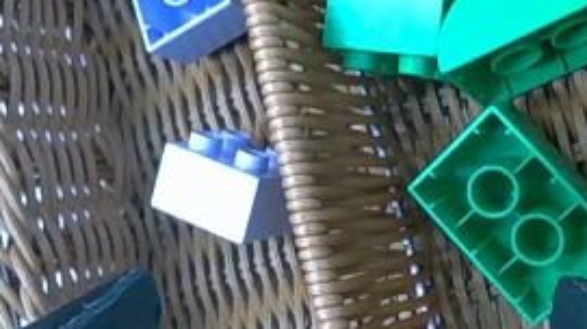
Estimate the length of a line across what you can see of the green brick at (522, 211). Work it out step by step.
True span: about 3.5 cm
Opposite edges: (472, 258), (571, 167)
Span in the image = sqrt((571 - 472)^2 + (258 - 167)^2) = 134 px
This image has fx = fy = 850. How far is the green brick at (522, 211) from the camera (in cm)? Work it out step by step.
Distance from the camera = focal length * true span / span in the image = 850 * 3.5 / 134 = 22.2 cm
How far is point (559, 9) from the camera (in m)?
0.19
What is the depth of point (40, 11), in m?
0.27
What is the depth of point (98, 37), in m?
0.28
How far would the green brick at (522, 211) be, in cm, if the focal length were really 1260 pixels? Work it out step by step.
Distance from the camera = focal length * true span / span in the image = 1260 * 3.5 / 134 = 32.9 cm
